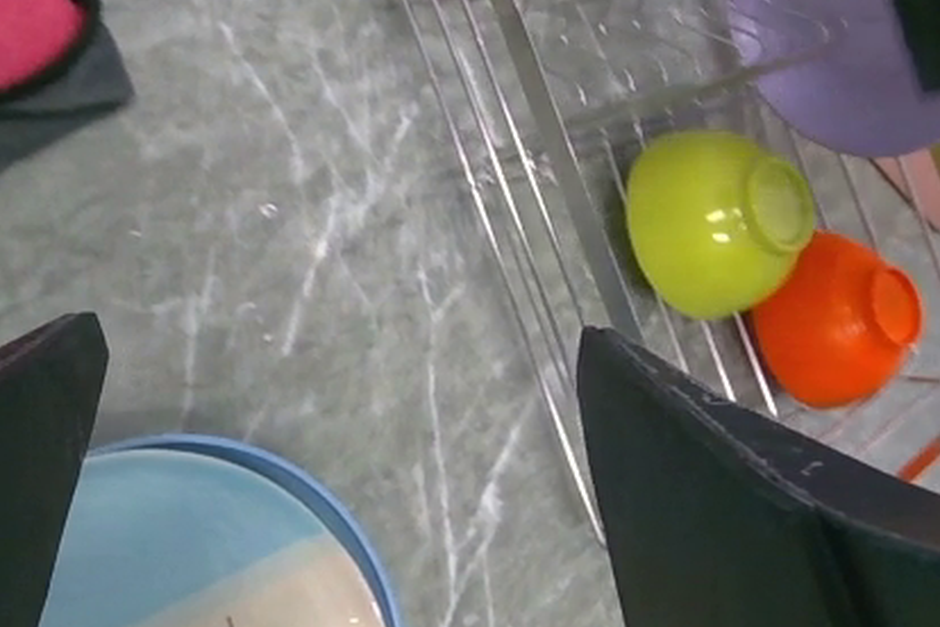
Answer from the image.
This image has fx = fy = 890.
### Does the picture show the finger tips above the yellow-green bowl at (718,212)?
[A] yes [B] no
[B] no

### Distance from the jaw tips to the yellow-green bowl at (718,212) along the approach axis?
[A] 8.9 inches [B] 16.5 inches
[A] 8.9 inches

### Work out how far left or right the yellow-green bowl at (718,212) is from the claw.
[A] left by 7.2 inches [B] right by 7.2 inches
[B] right by 7.2 inches

